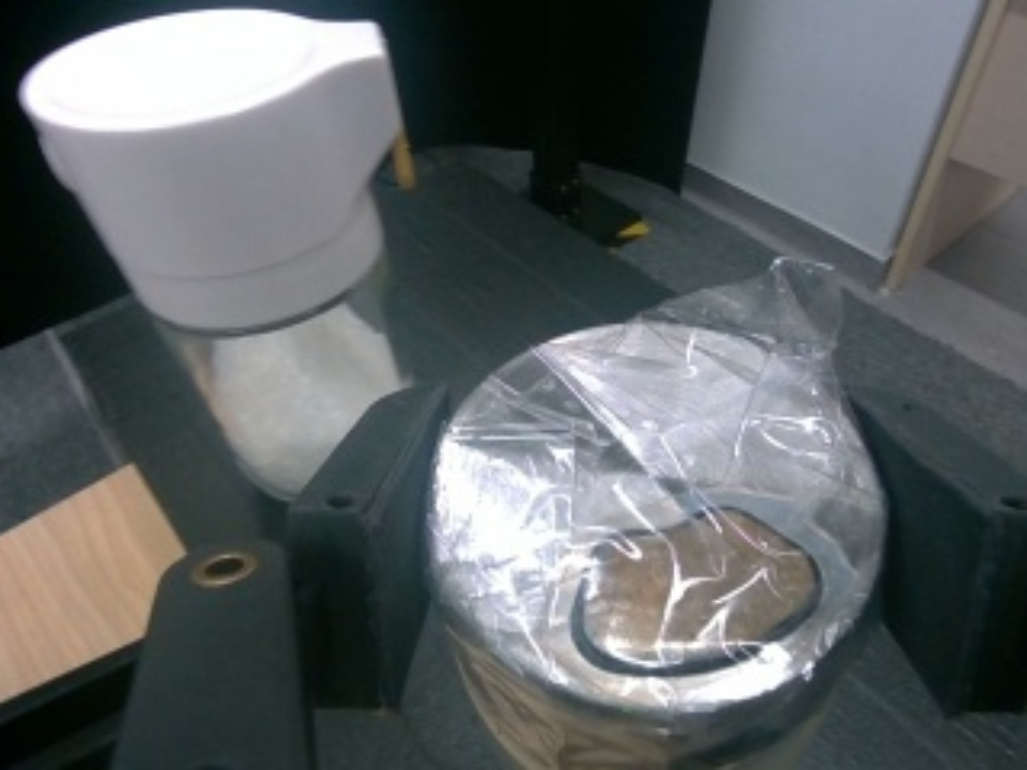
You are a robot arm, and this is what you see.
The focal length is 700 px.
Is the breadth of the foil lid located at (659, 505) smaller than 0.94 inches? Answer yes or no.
no
